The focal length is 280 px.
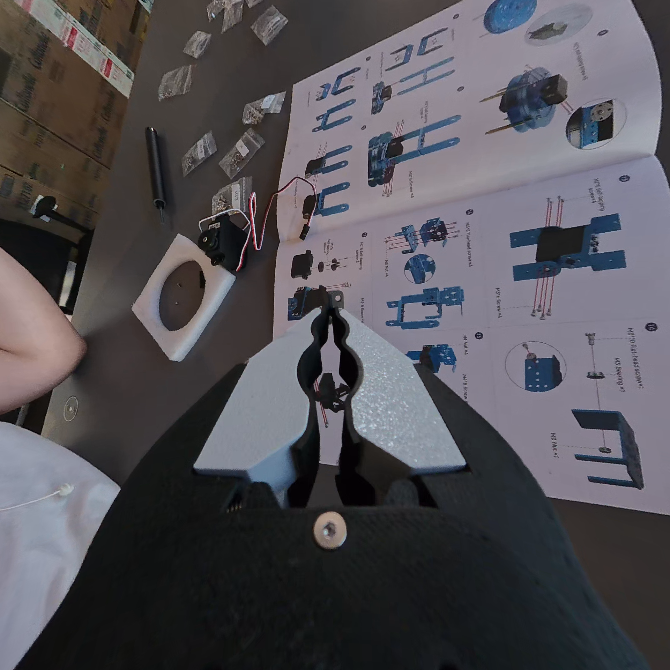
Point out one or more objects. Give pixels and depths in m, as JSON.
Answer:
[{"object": "bench", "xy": [119, 202], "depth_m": 0.458}]

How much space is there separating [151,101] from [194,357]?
0.48 metres

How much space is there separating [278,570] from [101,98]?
351.6 centimetres

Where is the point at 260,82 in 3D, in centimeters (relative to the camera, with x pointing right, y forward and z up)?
(-9.7, 36.4, 32.7)

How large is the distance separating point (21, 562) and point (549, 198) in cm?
52.9

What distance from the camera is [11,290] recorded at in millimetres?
341

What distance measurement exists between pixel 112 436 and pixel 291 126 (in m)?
0.43

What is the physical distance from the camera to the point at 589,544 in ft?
0.52

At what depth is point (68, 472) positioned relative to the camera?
0.32 m

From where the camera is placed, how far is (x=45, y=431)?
1.364ft

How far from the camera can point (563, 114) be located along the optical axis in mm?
192

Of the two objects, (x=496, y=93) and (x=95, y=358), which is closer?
(x=496, y=93)

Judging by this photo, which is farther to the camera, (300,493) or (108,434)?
(108,434)

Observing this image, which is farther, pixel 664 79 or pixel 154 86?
pixel 154 86

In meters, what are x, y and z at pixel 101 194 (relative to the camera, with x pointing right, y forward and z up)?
(-1.895, 2.284, 1.144)

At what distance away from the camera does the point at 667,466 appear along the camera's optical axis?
0.15 meters

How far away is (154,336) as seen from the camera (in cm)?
33.2

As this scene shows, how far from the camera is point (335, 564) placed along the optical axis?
4.6 centimetres
